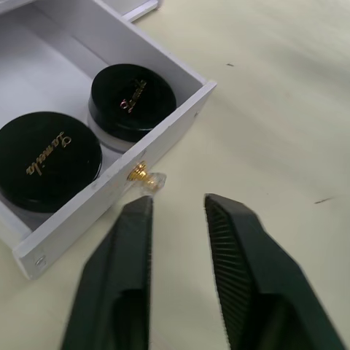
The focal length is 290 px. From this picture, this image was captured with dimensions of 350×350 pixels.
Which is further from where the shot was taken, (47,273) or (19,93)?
(19,93)

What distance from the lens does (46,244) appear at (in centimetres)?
11.3

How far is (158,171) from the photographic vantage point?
190mm

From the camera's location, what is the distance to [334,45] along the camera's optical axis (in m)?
0.355

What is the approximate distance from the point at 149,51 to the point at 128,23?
0.91 inches

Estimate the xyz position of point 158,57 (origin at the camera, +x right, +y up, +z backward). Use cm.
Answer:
(-1.1, 7.6, -18.2)

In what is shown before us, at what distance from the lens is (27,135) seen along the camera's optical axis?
0.136m

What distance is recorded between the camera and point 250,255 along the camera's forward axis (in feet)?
0.217

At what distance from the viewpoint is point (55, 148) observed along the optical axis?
0.138 meters

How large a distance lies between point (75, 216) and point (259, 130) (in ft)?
0.571

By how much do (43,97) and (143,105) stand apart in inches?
2.80

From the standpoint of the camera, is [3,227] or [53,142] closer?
[3,227]

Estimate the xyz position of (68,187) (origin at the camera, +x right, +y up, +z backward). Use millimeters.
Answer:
(-50, -5, -131)

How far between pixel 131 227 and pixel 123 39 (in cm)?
15.6

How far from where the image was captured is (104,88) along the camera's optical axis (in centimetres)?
16.7

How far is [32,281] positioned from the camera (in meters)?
0.136

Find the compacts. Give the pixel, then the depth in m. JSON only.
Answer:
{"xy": [86, 134], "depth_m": 0.147}
